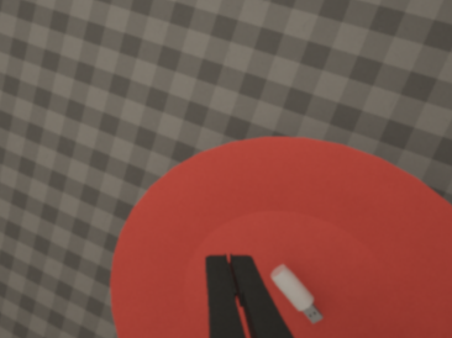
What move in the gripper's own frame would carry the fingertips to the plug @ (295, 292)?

right: 2.6 in, down: 3.9 in and forward: 4.4 in

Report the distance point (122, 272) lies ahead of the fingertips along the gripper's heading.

5.9 in

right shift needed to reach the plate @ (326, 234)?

yes

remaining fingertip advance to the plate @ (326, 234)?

4.8 in

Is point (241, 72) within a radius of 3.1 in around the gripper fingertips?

no

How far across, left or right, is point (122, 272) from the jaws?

left: 2.1 in

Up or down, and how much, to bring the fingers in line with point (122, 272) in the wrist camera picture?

down: 4.3 in

